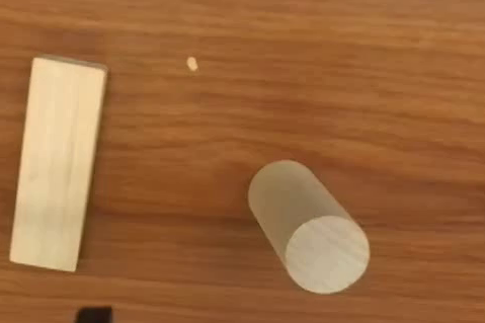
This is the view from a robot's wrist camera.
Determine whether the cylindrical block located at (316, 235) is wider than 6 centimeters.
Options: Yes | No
No
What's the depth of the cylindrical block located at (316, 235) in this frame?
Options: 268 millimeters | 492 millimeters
268 millimeters
